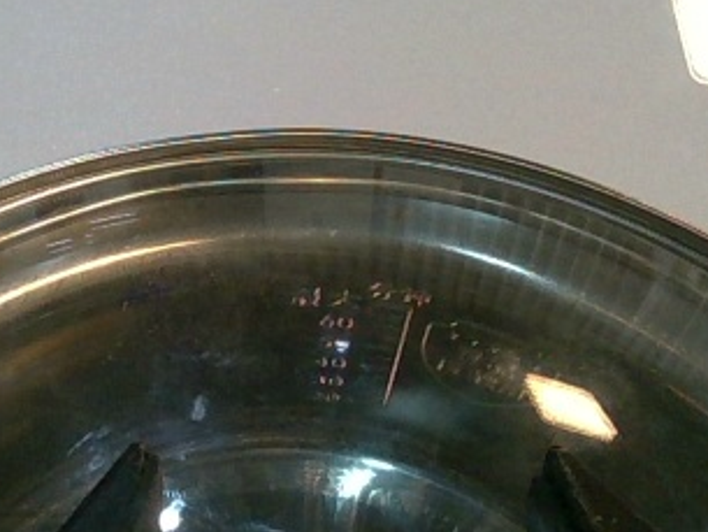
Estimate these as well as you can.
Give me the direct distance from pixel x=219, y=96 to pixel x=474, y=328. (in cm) ~22.9 centimetres
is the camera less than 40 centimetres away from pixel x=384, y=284 yes
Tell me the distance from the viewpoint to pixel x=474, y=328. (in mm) ~191 millimetres
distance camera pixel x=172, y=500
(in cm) ~18.2 centimetres
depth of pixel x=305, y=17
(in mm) ~419 millimetres
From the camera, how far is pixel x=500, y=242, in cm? ~18.5 centimetres
